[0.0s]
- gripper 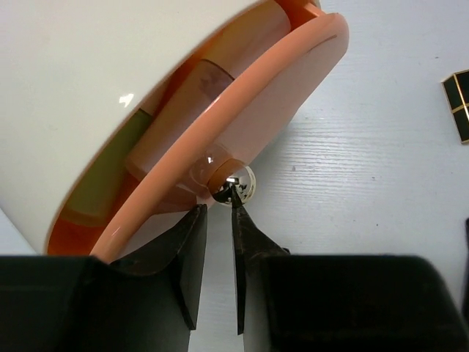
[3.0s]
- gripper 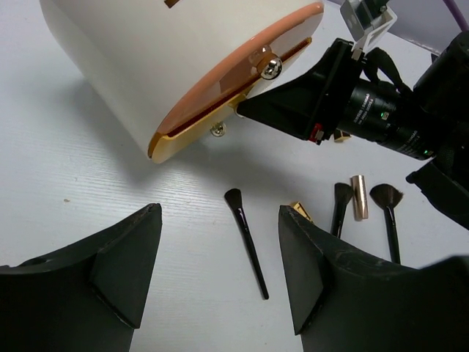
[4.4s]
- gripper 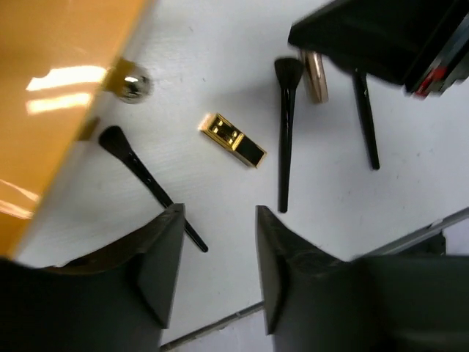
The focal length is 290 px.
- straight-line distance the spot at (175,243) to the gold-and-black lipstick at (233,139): 7.7 inches
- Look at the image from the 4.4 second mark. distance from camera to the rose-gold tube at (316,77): 13.7 inches
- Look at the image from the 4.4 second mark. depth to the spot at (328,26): 7.2 inches
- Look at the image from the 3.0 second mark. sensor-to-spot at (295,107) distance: 11.8 inches
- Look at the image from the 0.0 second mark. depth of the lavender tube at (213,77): 5.4 inches
